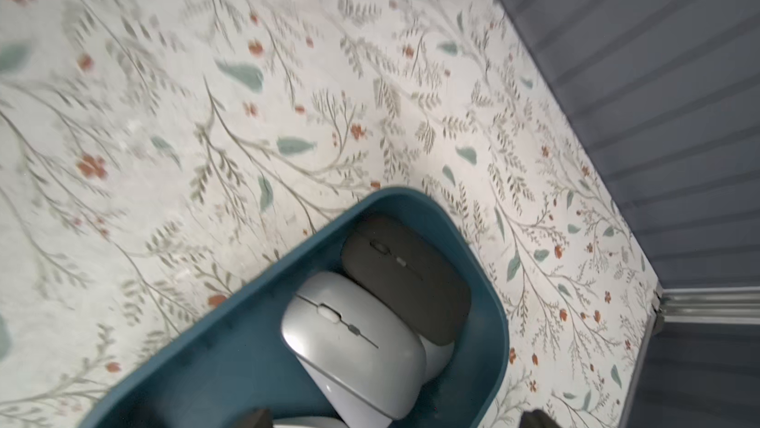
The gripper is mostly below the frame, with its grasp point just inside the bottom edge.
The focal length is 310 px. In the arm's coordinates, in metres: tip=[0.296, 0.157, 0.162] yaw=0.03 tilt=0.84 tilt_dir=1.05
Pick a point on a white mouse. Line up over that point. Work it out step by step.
White mouse: pixel (359, 351)
Spot straight below the gripper: (304, 372)
Gap right in the picture ≈ 0.025 m
Gap up in the picture ≈ 0.014 m
Picture right, in the arm's axes = (cos(yaw), sin(yaw)) = (cos(0.03), sin(0.03)) = (1.000, 0.030)
Picture up, in the arm's axes = (-sin(yaw), cos(yaw)) = (-0.030, 1.000)
Move = gap right × picture right + gap up × picture up = 0.025 × (1.000, 0.030) + 0.014 × (-0.030, 1.000) = (0.025, 0.015) m
Target = tip + move = (0.296, 0.157) + (0.025, 0.015) = (0.321, 0.172) m
Distance to move = √(0.025² + 0.015²) = 0.029 m
Lined up to begin with (within 0.02 m)? 0.029 ≥ 0.02, so no
